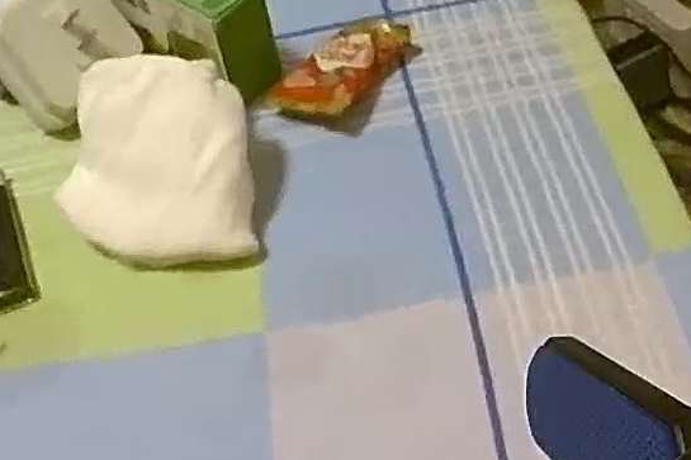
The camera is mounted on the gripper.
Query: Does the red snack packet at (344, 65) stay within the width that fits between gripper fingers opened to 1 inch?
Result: no
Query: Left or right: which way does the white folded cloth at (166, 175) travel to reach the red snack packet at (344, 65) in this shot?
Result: right
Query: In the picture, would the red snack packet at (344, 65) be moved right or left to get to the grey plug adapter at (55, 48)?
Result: left
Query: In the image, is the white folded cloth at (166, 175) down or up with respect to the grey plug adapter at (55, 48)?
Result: down
